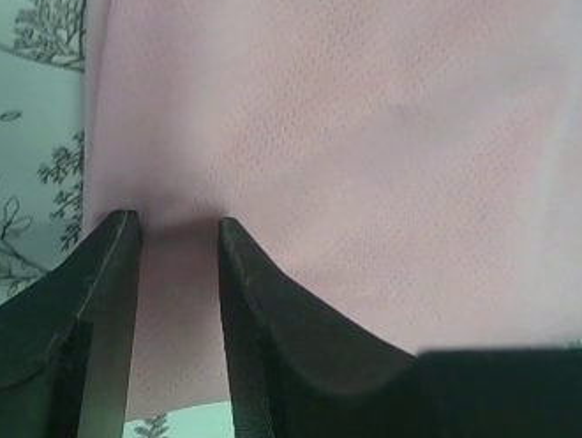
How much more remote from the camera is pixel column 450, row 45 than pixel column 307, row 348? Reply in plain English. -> About 73 millimeters further away.
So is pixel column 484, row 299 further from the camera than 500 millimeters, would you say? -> no
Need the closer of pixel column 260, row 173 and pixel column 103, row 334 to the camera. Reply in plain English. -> Pixel column 103, row 334 is nearer the lens.
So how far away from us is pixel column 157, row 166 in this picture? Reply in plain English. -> The camera is 143 millimeters from pixel column 157, row 166.
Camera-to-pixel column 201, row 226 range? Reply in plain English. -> Maybe 155 millimeters.
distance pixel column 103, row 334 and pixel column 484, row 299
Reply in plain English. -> 140 millimeters
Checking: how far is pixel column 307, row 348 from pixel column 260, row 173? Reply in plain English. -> I'd say 77 millimeters.
